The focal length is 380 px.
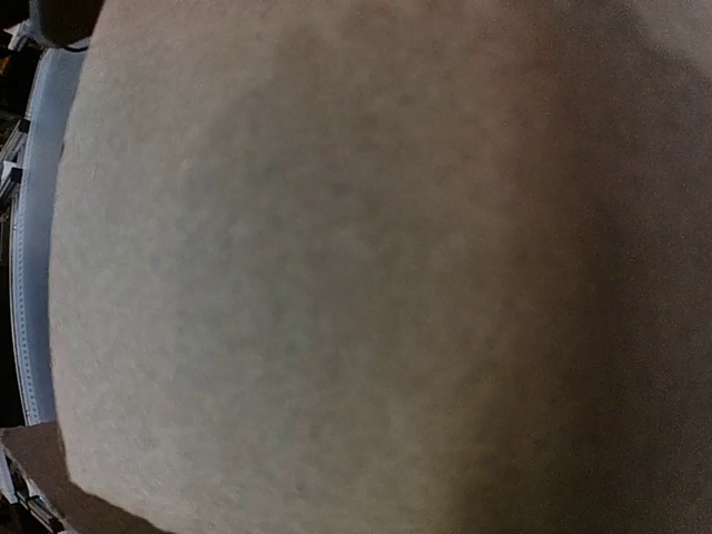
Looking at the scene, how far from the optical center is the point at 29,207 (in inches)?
18.56

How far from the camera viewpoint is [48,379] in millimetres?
409

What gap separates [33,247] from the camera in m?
0.45
